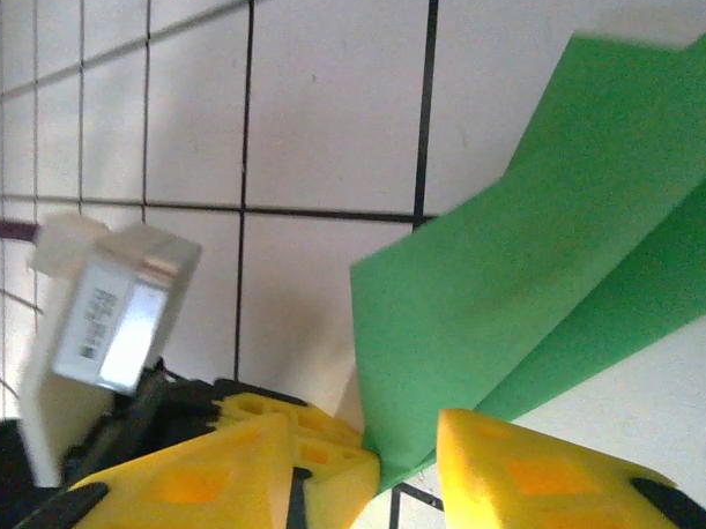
depth of pixel <565, 194>
Report lengths in m. No need to be exact.
Answer:
0.13 meters
how far away is pixel <584, 419> from the camera in this shot
Report lengths in m. No need to be exact.
Answer:
0.13 meters
Estimate the camera's range to pixel <547, 68>. Report lengths in m. No need to be exact.
Answer:
0.13 meters
Tell me how far it is between pixel <522, 164> and pixel <132, 209>. Report lengths in m. No need to be exact.
Answer:
0.25 meters
How far away from the viewer does pixel <522, 164> sit in m? No need to be exact.
Answer:
0.14 meters
Is pixel <142, 336> nearer the camera than pixel <132, 209> is? Reply YES or NO.
Answer:
YES
What distance is pixel <680, 343> from the camera at in m? No need to be exact.
Answer:
0.12 meters
